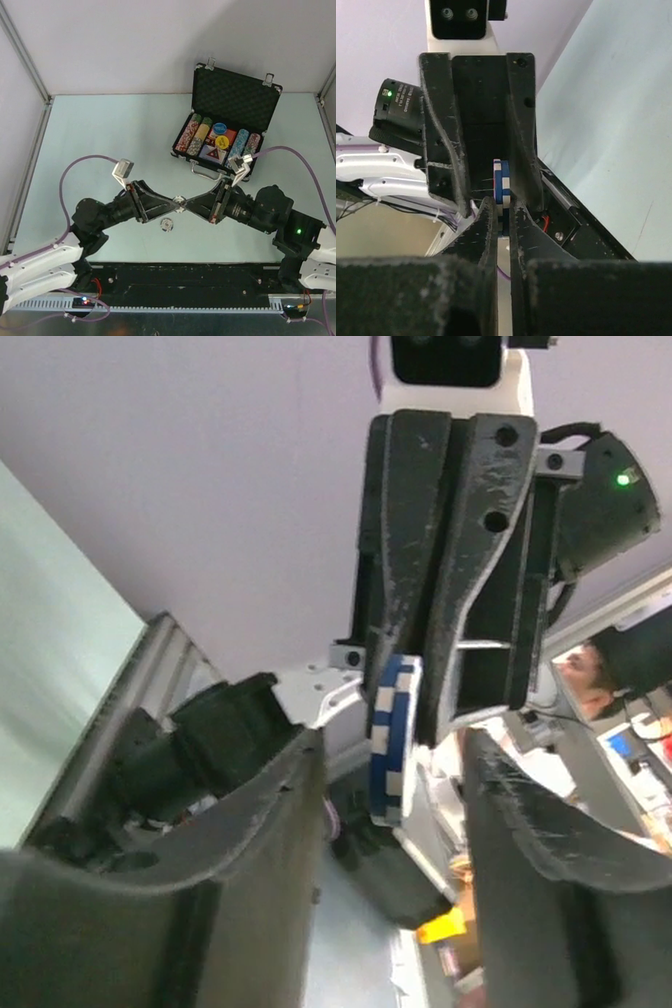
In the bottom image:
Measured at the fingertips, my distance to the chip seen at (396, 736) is 1.7 cm.
